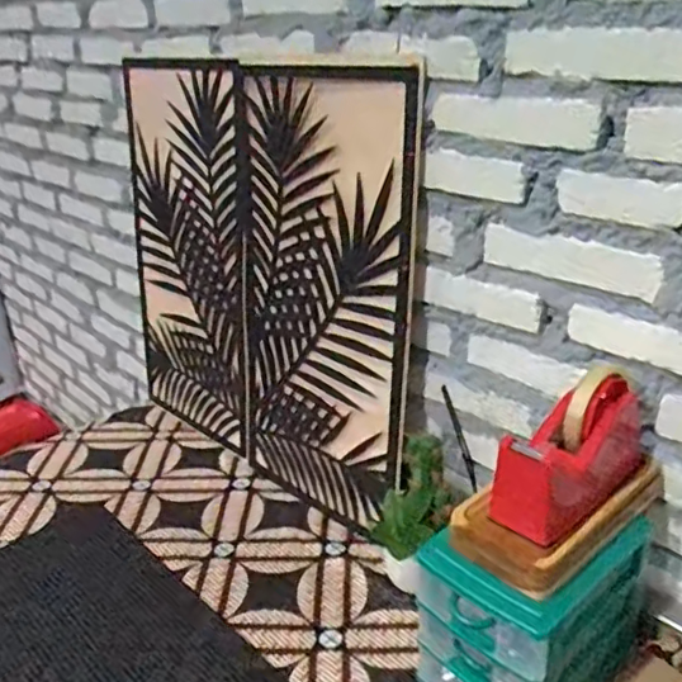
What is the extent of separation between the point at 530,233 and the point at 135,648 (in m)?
0.618

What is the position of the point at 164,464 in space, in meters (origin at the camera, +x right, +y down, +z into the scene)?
(-0.275, 0.192, 1.101)

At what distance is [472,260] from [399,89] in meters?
0.194

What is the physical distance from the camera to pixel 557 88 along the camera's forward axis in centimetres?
62.6

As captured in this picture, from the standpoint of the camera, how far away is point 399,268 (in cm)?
79.1

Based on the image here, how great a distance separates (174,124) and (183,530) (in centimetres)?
56.7

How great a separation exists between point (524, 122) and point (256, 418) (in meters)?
0.593

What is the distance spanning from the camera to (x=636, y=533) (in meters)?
0.626

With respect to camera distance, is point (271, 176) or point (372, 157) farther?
point (271, 176)

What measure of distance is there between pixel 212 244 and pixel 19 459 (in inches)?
18.65

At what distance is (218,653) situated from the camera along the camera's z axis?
2.567ft

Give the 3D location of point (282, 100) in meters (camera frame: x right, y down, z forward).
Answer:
(-0.072, -0.294, 0.866)

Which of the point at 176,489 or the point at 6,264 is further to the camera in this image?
the point at 6,264

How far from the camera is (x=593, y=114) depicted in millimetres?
611

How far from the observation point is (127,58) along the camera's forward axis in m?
1.042

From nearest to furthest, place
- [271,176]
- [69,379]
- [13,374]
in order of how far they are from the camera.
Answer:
1. [271,176]
2. [69,379]
3. [13,374]

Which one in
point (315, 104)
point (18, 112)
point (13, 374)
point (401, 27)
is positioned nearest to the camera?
point (401, 27)

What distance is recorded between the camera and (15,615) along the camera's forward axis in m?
0.831

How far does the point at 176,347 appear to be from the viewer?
3.809ft

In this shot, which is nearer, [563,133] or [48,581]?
[563,133]

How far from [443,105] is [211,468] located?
0.658m

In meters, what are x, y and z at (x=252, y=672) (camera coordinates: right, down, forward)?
(-0.095, 0.356, 0.760)

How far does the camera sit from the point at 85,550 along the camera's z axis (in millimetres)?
931
